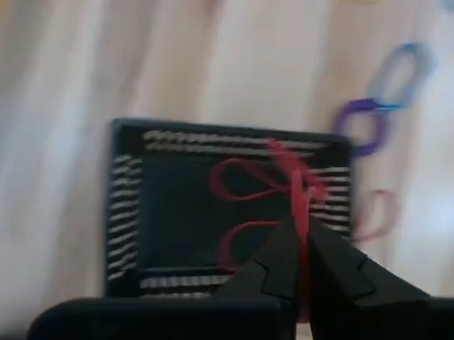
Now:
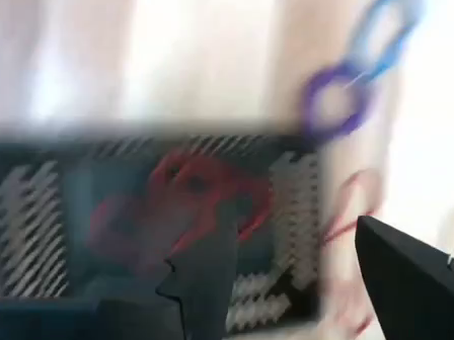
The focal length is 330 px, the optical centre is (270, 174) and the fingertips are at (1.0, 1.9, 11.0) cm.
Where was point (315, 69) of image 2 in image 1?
[345, 103]
